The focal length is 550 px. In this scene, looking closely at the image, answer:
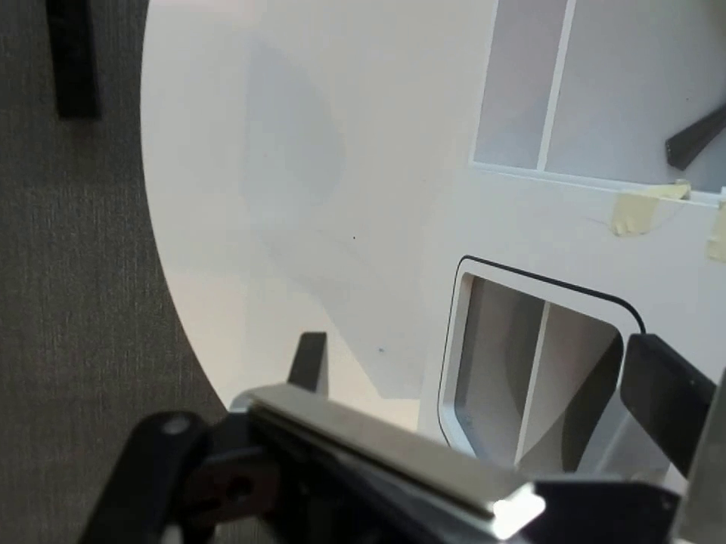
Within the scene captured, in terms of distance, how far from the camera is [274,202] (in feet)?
1.55

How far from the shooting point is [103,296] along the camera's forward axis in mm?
1214

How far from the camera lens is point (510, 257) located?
0.32 meters

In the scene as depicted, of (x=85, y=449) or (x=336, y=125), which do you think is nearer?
(x=336, y=125)

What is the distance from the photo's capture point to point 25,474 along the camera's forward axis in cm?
128.7

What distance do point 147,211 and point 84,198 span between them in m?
0.12

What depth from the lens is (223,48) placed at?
0.44 m

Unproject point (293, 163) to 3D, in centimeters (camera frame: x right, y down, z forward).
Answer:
(-5.8, -9.1, 46.7)

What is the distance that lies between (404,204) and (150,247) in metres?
0.87

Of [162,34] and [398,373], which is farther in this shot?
[398,373]

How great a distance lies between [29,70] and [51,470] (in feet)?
2.88

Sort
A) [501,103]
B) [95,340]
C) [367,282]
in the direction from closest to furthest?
[501,103] < [367,282] < [95,340]

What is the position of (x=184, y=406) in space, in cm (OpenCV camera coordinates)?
(-41.7, 31.7, 130.6)

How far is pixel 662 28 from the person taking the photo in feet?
1.02

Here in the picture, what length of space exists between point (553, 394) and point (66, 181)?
1.13m

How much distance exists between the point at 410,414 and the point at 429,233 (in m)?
0.18

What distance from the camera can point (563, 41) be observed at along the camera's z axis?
304mm

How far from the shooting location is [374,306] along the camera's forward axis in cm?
51.0

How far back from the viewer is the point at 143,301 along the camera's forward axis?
1229 millimetres

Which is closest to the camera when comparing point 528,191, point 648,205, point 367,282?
point 648,205

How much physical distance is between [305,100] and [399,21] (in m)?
0.10

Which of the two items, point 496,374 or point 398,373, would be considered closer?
point 496,374

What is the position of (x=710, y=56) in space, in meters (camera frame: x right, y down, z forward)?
(0.203, -0.126, 0.320)
